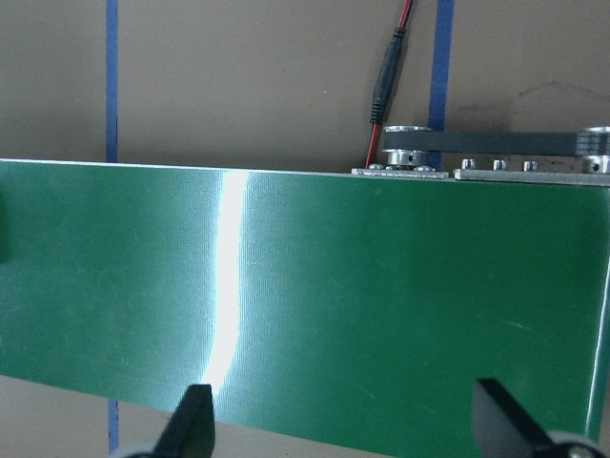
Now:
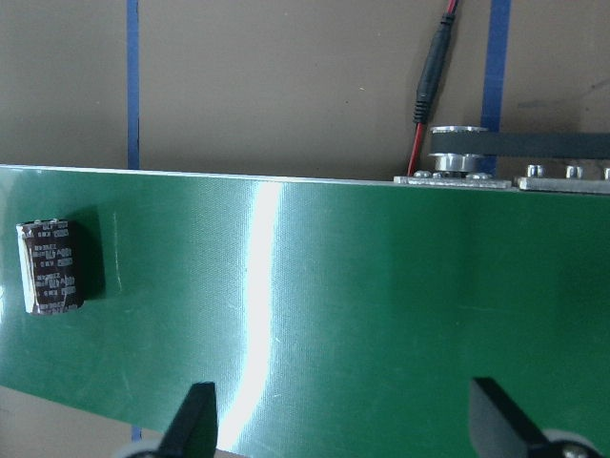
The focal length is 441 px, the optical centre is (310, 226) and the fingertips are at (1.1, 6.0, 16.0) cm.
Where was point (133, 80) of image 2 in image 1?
[112, 80]
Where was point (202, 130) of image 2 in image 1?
[176, 127]
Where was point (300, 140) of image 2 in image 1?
[267, 137]
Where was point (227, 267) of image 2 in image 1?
[197, 252]
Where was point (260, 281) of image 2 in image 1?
[229, 264]
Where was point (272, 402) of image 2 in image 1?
[245, 379]
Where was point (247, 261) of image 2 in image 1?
[216, 247]
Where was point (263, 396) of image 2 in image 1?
[237, 374]
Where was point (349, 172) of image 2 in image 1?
[312, 165]
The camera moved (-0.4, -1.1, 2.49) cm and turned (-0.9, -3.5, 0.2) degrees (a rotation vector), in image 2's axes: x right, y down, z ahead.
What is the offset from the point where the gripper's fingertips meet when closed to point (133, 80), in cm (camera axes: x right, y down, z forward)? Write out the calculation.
Same point in image 1: (112, 80)
Lens distortion: small
With the camera's turn undone = (112, 80) rotated by (0.9, 3.5, -0.2) degrees = (142, 77)
Disparity in x = 142 - 133 = 9 px, too small to triangulate
Estimated depth ≈ 31.8 cm
Right of the camera = (x - centre x) × depth / focal length = (133 - 310) × 31.8 / 441 = -12.8 cm
Down from the camera = (y - centre y) × depth / focal length = (80 - 226) × 31.8 / 441 = -10.5 cm
From the fingertips = (right, down, depth) - fingertips = (-12.8, -10.5, 31.8) - (1.1, 6.0, 16.0) = (-13.9, -16.5, 15.8) cm
If I closed now, would that point be between the fingertips? no
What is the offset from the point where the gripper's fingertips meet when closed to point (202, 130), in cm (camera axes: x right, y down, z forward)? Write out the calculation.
Same point in image 1: (176, 127)
Lens distortion: small
With the camera's turn undone = (176, 127) rotated by (0.9, 3.5, -0.2) degrees = (204, 122)
Disparity in y = 122 - 130 = -8 px, too small to triangulate
Estimated depth ≈ 30.4 cm
Right of the camera = (x - centre x) × depth / focal length = (202 - 310) × 30.4 / 441 = -7.4 cm
Down from the camera = (y - centre y) × depth / focal length = (130 - 226) × 30.4 / 441 = -6.6 cm
From the fingertips = (right, down, depth) - fingertips = (-7.4, -6.6, 30.4) - (1.1, 6.0, 16.0) = (-8.5, -12.6, 14.4) cm
If I closed now, would that point be between the fingertips? no
